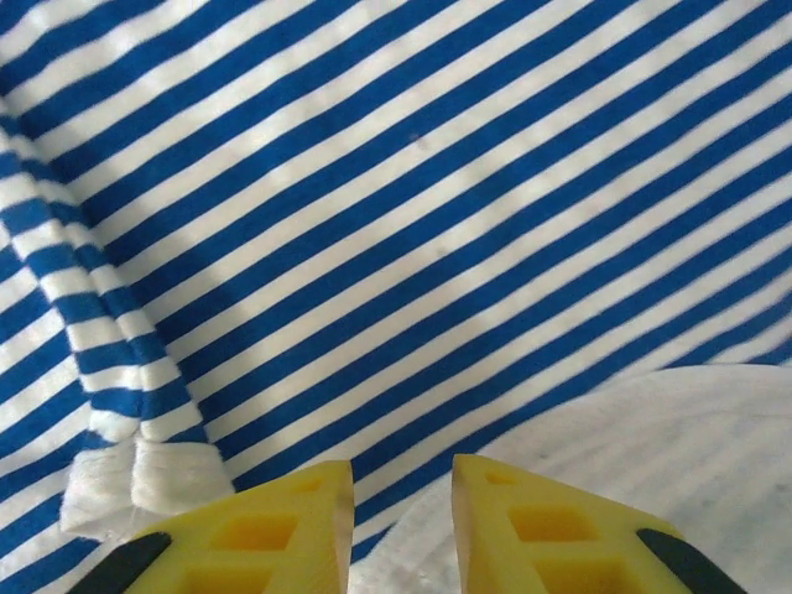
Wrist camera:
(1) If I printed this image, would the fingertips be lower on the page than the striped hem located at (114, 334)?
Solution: yes
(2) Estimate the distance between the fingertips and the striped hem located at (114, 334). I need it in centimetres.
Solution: 6.7
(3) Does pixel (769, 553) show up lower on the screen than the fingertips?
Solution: yes
